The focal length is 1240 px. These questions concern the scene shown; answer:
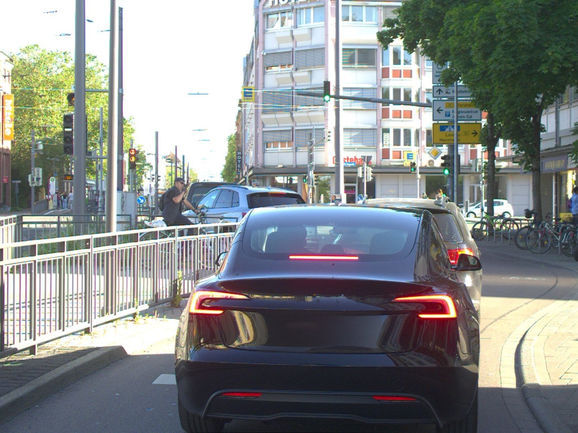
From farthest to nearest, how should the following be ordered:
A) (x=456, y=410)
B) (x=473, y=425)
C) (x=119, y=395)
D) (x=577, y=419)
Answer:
(x=119, y=395)
(x=577, y=419)
(x=473, y=425)
(x=456, y=410)

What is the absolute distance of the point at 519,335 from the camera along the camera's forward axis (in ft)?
44.1

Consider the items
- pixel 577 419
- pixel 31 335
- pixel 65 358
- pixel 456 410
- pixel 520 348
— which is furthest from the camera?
pixel 520 348

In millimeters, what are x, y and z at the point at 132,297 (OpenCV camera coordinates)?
(-1604, 818, 12631)

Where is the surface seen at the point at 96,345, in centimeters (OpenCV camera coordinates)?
(-173, 116, 1114)

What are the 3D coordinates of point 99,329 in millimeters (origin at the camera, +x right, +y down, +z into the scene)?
(-1793, 1064, 11698)

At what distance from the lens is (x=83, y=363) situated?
1015 centimetres

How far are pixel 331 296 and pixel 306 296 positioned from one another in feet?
0.64

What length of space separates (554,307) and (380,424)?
402 inches

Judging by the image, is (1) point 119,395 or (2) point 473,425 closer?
(2) point 473,425

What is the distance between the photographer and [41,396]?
342 inches

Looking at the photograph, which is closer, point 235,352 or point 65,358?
point 235,352

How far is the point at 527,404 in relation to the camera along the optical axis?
920 centimetres

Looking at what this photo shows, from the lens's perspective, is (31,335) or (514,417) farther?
(31,335)

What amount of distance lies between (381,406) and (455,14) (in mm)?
31770

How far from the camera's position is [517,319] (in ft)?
48.5

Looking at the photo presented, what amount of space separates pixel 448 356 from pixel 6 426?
2903 millimetres

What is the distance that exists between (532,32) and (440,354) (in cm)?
2161

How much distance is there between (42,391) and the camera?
28.8 feet

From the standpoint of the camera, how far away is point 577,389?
9.68 m

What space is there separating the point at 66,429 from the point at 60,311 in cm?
287

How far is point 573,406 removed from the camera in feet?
29.4

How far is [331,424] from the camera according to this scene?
682cm
